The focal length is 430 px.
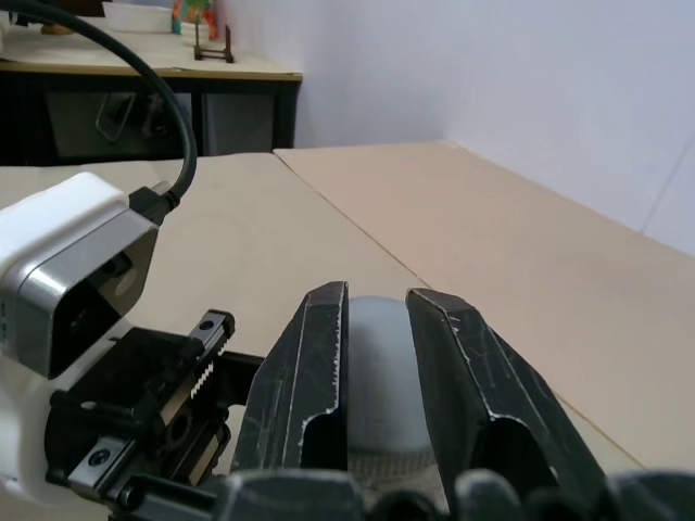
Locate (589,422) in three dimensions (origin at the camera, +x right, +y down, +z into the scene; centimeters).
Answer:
(17.2, 11.4, 29.6)

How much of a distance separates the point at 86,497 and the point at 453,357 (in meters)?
0.11

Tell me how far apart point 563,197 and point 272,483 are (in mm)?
746

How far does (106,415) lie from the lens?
0.12 metres

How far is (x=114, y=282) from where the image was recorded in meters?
0.12

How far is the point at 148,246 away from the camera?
0.415ft

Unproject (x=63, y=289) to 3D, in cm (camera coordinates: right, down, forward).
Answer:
(-6.5, 0.7, 9.8)

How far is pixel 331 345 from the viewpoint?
0.07 metres

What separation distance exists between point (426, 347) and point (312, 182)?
0.55 metres

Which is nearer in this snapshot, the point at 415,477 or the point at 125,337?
the point at 415,477

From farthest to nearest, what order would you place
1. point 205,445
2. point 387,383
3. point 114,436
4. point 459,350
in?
1. point 205,445
2. point 114,436
3. point 387,383
4. point 459,350

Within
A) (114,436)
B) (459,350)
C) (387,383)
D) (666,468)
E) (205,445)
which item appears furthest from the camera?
(666,468)

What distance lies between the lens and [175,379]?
0.14 meters

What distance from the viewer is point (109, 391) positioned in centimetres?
12.8

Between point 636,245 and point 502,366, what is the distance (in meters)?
0.62

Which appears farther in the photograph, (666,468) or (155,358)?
(666,468)

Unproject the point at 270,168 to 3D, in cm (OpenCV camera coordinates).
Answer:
(-10.8, -13.7, 64.3)

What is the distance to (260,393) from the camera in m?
0.06

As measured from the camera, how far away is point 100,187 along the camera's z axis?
0.384 feet

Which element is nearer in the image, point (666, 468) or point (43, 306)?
point (43, 306)

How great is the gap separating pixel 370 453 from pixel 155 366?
88mm

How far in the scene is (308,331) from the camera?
7.3 cm
